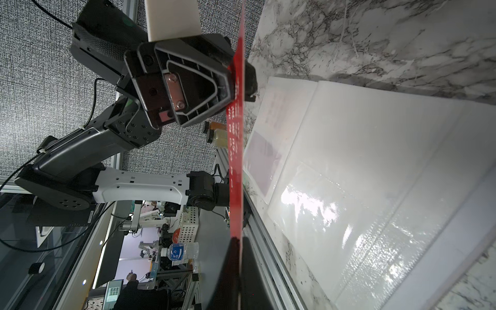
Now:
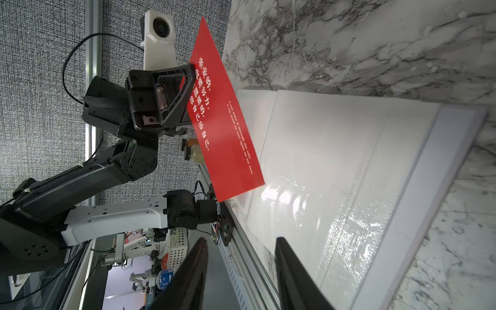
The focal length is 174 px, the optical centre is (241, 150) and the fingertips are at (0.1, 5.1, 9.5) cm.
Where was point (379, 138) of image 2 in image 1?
[441, 143]
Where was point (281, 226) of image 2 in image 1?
[306, 220]
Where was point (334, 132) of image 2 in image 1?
[383, 131]
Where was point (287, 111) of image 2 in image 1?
[328, 104]
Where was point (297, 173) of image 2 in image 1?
[332, 170]
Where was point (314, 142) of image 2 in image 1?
[357, 140]
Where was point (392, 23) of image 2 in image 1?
[477, 15]
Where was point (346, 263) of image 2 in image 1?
[379, 266]
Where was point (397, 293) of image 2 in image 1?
[437, 306]
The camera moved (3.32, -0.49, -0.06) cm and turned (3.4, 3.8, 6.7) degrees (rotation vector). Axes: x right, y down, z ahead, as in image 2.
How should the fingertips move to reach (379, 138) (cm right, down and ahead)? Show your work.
Match in image 1: (441, 143)
Lens distortion: small
Corrected for the turn = (441, 143) rotated by (-3.4, -3.8, -6.7) degrees = (414, 132)
Shift in x = 414 − 379 = 35 px
Pixels from centre = 414 − 241 = 173 px
Depth = (focal length × move right − pixels from centre × move ahead) ÷ shift = (174 × 3.32 − 173 × (-0.06)) ÷ 35 = (577.68 − (-10.38)) ÷ 35 = 588.06 ÷ 35 = 16.8 cm
Right of the camera = (x − centre x) × depth ÷ focal length = (379 − 241) × 16.8 ÷ 174 = 13.3 cm
Down from the camera = (y − centre y) × depth ÷ focal length = (138 − 150) × 16.8 ÷ 174 = -1.2 cm
Offset = (right, down, depth) − fingertips = (13.3, -1.2, 16.8) − (0.1, 5.1, 9.5) = (13.2, -6.3, 7.3) cm
If I closed now, would that point be between the fingertips? no
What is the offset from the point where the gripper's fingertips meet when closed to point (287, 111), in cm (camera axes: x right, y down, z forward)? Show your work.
Match in image 1: (328, 104)
Lens distortion: small
Corrected for the turn = (328, 104) rotated by (-3.4, -3.8, -6.7) degrees = (308, 107)
Shift in x = 308 − 287 = 21 px
Pixels from centre = 308 − 241 = 67 px
Depth = (focal length × move right − pixels from centre × move ahead) ÷ shift = (174 × 3.32 − 67 × (-0.06)) ÷ 21 = (577.68 − (-4.02)) ÷ 21 = 581.7 ÷ 21 = 27.7 cm
Right of the camera ≈ 7.3 cm
Down from the camera ≈ -5.8 cm
Offset = (right, down, depth) − fingertips = (7.3, -5.8, 27.7) − (0.1, 5.1, 9.5) = (7.2, -10.9, 18.2) cm
If I closed now, would that point be between the fingertips? no
